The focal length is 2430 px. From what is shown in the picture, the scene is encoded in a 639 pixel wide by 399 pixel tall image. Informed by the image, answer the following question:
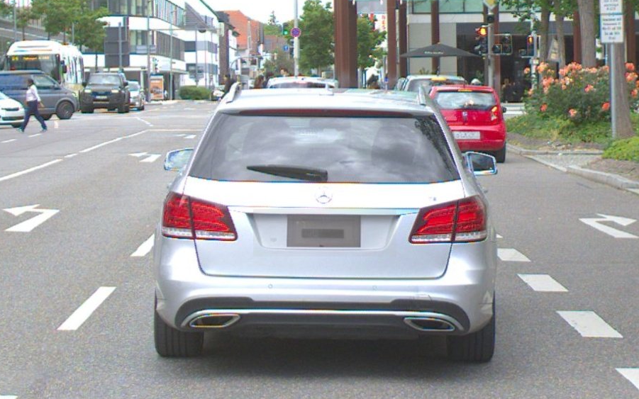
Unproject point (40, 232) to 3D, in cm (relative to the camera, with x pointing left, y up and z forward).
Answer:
(267, -32, 2337)

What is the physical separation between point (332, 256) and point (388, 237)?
1.01 feet

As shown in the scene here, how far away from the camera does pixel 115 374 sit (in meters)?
12.7

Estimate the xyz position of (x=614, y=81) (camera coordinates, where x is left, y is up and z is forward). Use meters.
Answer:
(-6.50, 2.58, 53.40)

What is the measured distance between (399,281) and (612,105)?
41957mm

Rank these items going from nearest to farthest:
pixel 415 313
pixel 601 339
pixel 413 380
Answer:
pixel 415 313, pixel 413 380, pixel 601 339

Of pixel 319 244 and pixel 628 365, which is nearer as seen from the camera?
pixel 319 244

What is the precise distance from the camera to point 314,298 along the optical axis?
1191 centimetres

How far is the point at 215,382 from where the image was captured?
41.0ft

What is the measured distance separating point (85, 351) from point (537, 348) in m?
2.62

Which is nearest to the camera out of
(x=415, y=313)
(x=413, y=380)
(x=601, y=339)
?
(x=415, y=313)

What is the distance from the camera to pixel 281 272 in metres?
12.0

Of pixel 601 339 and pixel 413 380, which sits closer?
pixel 413 380

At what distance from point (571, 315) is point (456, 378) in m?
3.39

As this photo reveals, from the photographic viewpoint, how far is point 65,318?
15.5 metres

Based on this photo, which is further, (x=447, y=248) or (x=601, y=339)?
(x=601, y=339)

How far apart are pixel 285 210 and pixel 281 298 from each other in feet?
1.42

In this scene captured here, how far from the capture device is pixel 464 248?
12.1m

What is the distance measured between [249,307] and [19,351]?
7.39 feet

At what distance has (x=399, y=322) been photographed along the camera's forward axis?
1191 centimetres

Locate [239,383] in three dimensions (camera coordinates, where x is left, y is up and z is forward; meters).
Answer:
(0.41, -0.94, 12.48)

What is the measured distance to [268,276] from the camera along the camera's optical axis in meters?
12.0

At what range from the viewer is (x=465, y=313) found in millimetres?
11942
